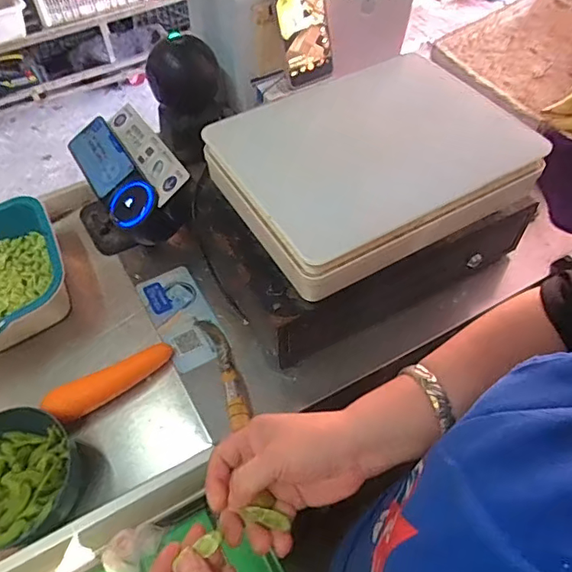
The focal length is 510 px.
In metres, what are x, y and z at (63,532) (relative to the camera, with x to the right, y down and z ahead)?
(-0.232, 0.257, 0.524)

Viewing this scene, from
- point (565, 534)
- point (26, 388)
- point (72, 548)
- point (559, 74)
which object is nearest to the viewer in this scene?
point (565, 534)

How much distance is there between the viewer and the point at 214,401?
635mm

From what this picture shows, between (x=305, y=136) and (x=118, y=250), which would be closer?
(x=305, y=136)

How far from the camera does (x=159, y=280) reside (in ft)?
2.522

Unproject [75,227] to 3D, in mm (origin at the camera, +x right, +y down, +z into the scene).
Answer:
(-346, -95, 840)

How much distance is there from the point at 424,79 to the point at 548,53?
52.0 centimetres

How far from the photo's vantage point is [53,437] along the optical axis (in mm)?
611

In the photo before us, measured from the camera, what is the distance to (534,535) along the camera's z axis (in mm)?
219

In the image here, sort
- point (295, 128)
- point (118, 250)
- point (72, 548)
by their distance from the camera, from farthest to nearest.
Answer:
point (118, 250)
point (295, 128)
point (72, 548)

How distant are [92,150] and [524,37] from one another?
0.881 metres

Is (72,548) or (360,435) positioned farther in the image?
(72,548)

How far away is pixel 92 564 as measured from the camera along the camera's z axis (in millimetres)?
547

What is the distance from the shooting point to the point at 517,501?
0.773 feet

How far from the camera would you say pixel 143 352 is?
2.205ft

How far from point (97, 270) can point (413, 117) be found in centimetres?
51.3

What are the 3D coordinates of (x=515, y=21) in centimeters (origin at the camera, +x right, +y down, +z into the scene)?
(47.0, -54.2, 107.9)

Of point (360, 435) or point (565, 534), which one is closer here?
point (565, 534)

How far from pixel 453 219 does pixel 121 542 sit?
0.508 meters

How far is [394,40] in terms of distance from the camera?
79.8 centimetres

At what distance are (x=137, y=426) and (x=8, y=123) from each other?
95.58 inches

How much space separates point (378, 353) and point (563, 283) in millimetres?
330

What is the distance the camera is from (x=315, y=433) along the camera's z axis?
1.178 ft
